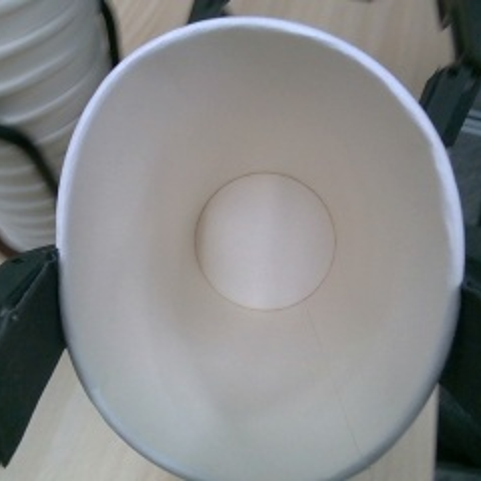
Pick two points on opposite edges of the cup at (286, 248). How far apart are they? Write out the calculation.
Actual size ~ 7.4 cm
Opposite edges: (59, 248), (461, 248)
Size in the image = 461 - 59 = 402 px
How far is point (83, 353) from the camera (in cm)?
8.5
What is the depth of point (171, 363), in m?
0.098
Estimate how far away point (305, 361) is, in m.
0.100
